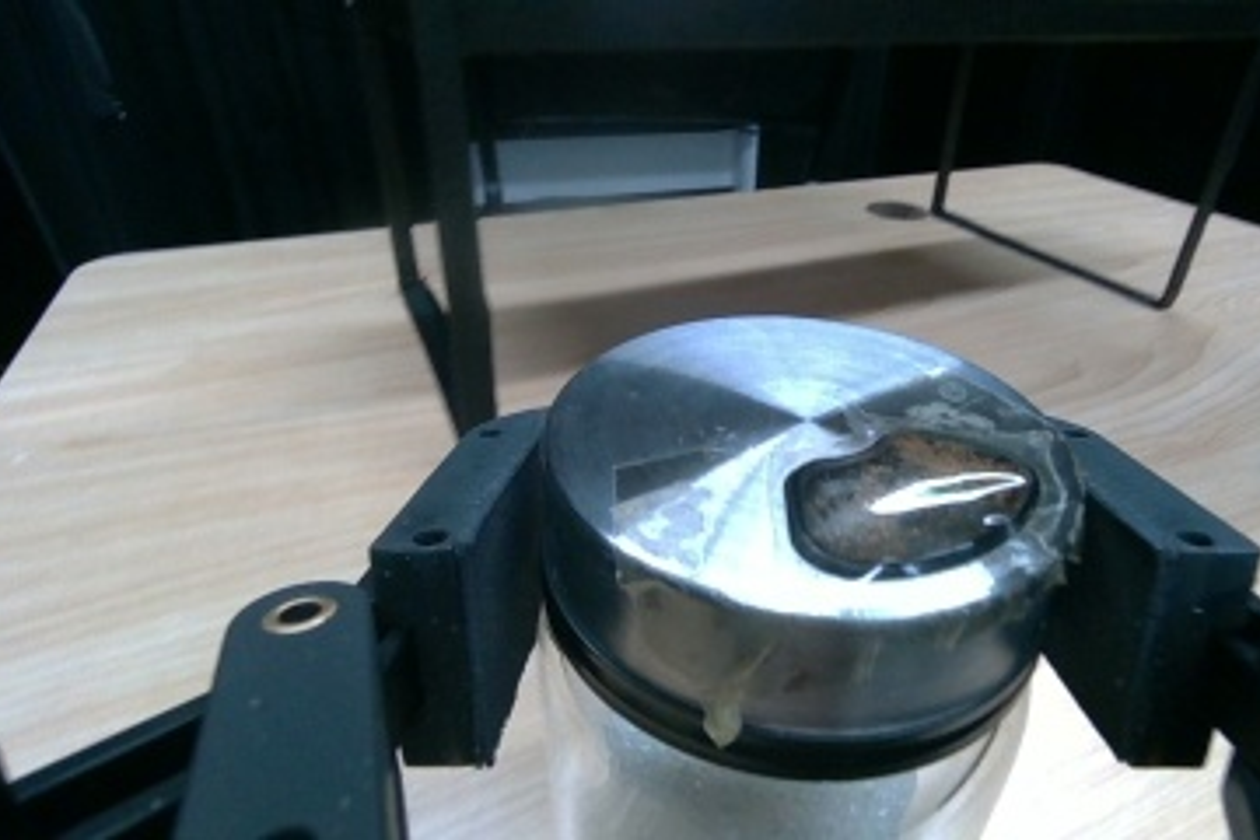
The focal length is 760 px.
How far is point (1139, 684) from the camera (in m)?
0.07
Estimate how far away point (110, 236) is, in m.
1.27
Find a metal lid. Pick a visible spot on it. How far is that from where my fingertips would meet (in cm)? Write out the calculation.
Where the fingertips would meet: pixel (761, 471), depth ≈ 11.4 cm
Metal lid: pixel (813, 484), depth ≈ 7.6 cm
Ahead = object depth - fingertip depth = 7.6 - 11.4 = -3.8 cm
Right of the fingertips ≈ 0.2 cm
Down from the fingertips ≈ -0.1 cm
Total distance = sqrt(ahead^2 + right^2 + down^2) = sqrt((-3.8)^2 + 0.2^2 + (-0.1)^2) = 3.8 cm
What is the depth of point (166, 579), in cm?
22.6
